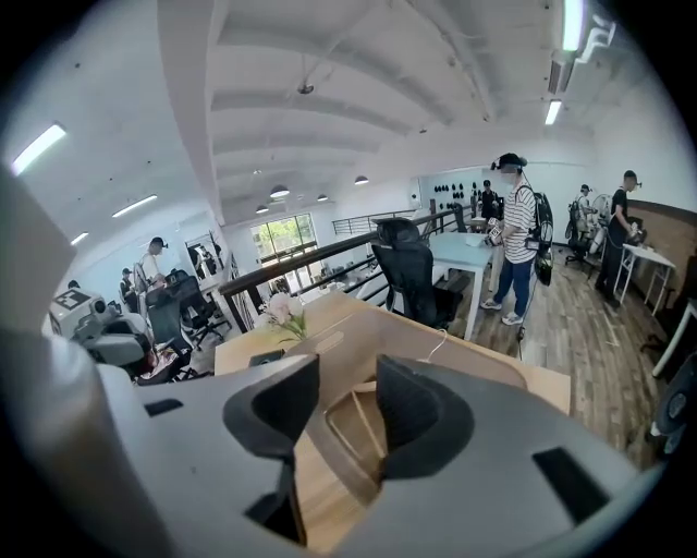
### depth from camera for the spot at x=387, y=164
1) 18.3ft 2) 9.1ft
1)

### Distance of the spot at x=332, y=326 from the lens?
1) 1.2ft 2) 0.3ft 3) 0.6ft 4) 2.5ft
1)

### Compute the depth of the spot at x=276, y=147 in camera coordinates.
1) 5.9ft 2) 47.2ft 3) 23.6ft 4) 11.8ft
4)

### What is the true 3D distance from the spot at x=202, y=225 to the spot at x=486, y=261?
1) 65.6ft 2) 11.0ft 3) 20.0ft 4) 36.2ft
3)

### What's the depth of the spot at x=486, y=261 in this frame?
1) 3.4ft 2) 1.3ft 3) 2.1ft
1)

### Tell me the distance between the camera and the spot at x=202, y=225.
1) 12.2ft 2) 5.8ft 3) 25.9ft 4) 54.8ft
1)

